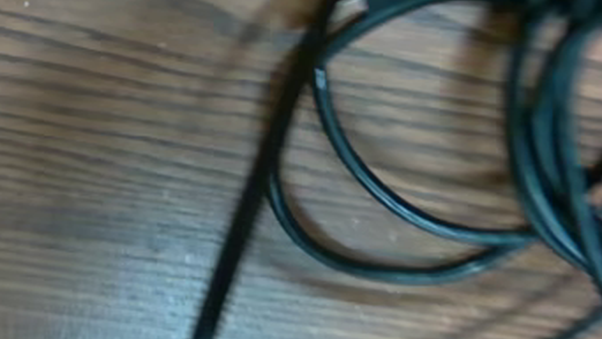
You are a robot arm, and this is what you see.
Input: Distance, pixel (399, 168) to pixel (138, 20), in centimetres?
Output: 8.6 cm
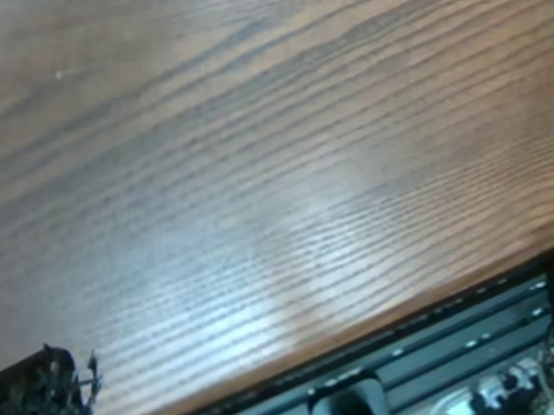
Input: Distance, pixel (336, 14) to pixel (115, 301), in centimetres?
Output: 19.2 cm
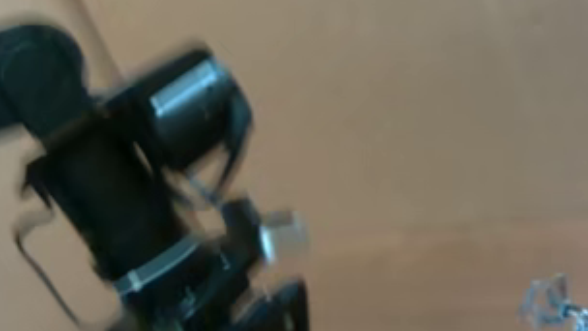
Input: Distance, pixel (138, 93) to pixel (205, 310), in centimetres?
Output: 12.8 cm
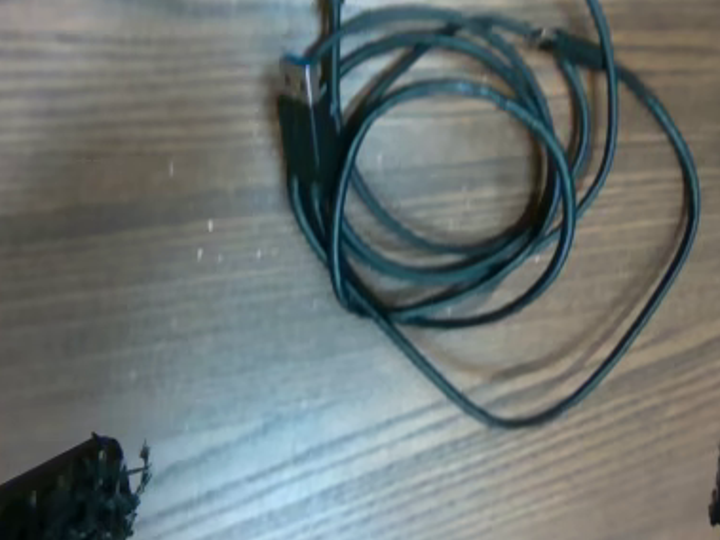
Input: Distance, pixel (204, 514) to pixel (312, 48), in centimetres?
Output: 18.5 cm
